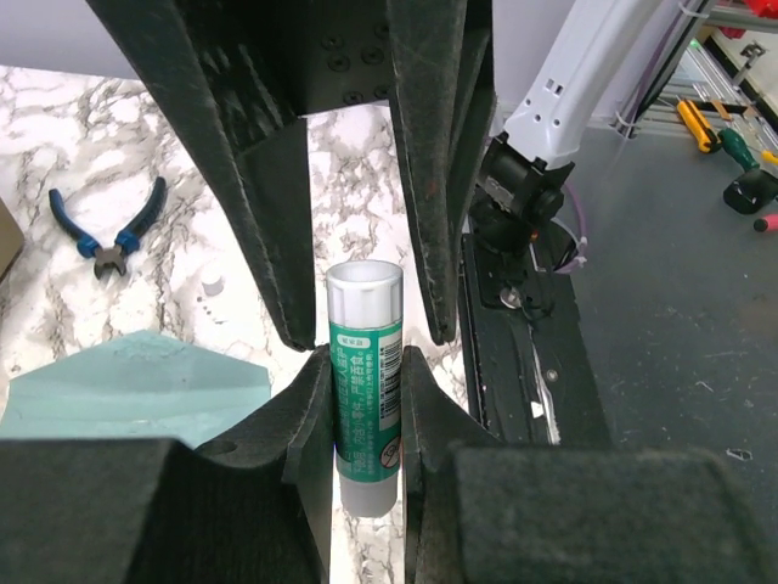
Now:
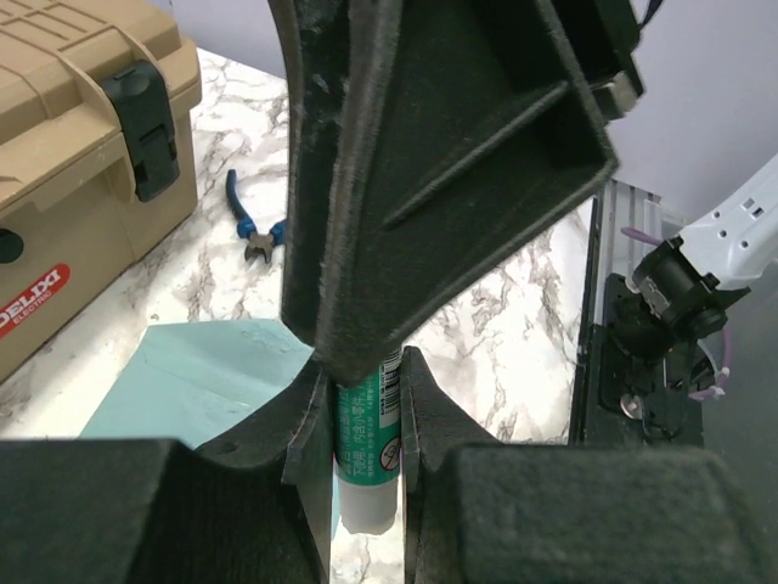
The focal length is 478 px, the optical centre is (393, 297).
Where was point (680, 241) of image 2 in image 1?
[505, 135]
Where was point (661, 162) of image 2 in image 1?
hidden
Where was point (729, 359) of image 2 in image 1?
[585, 228]
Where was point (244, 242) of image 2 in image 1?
[92, 261]
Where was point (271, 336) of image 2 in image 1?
[146, 346]
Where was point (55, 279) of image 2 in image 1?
out of view
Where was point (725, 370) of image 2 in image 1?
[583, 239]
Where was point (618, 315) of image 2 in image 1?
[476, 220]
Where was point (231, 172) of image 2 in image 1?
[53, 192]
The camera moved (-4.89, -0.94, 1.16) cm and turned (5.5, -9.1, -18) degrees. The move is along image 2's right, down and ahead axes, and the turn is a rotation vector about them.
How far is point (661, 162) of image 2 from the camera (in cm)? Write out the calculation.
Same point in image 1: hidden, so can't triangulate
Estimated depth ~ 69.5 cm
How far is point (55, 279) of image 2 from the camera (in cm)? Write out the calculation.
Same point in image 1: out of view, so can't triangulate
Estimated depth ~ 38.7 cm
